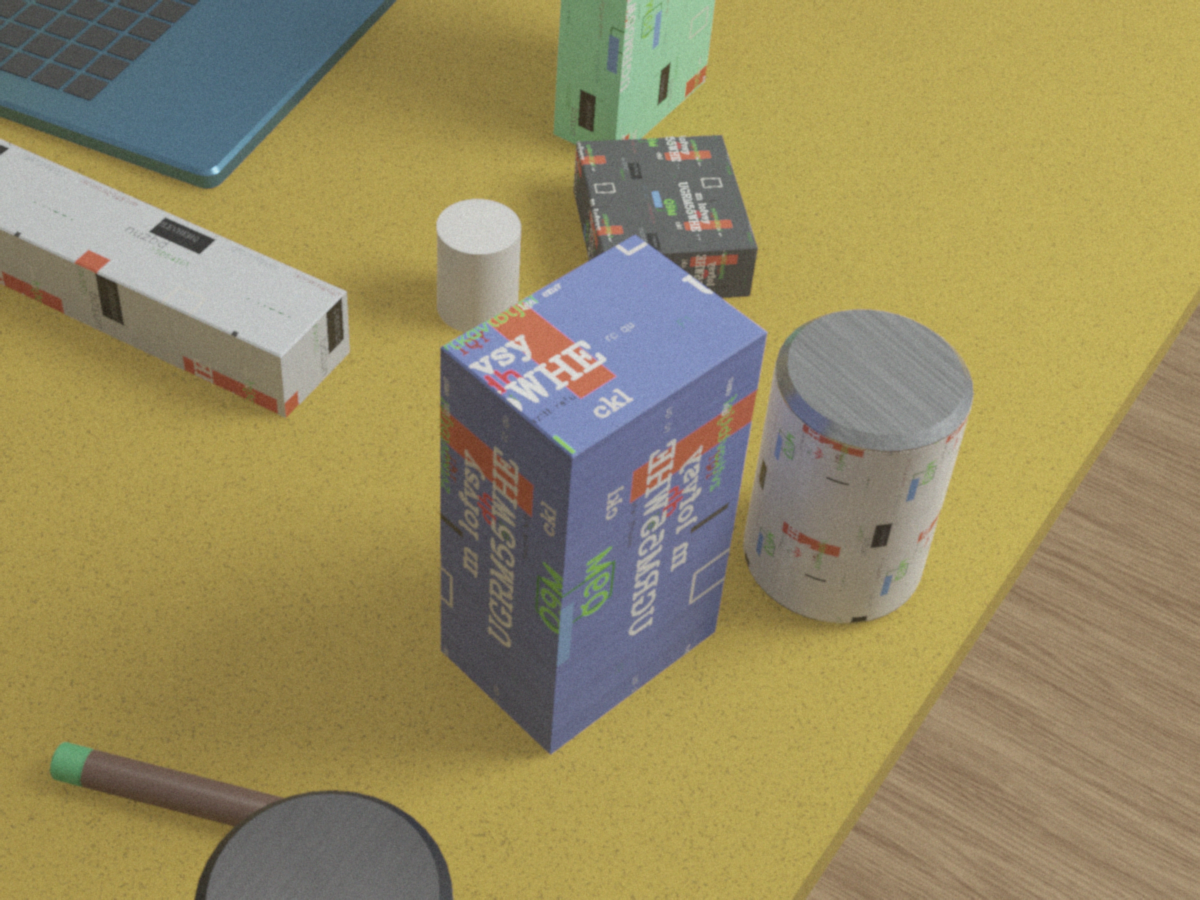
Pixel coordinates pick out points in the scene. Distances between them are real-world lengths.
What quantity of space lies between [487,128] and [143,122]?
0.560 ft

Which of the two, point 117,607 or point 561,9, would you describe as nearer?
point 117,607

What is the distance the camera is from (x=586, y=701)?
69.7 centimetres

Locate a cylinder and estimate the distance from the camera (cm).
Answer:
(476, 262), 82.3 cm

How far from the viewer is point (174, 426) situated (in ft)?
2.64

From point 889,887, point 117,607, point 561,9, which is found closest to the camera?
point 117,607

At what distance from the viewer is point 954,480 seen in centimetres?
81.1

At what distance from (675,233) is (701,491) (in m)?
0.23

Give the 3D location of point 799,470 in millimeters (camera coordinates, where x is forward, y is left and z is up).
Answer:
(698, -74, -8)

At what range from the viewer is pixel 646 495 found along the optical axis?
24.91 inches

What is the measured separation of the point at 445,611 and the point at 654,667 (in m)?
0.08

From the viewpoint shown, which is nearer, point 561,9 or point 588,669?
point 588,669

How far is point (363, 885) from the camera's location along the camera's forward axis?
538 mm

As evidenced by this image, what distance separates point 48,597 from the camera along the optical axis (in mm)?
738

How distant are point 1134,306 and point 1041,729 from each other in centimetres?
73.1

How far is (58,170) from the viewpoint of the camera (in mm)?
856

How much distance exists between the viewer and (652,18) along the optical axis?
90.5 centimetres

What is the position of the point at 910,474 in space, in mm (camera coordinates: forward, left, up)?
(686, -113, -9)
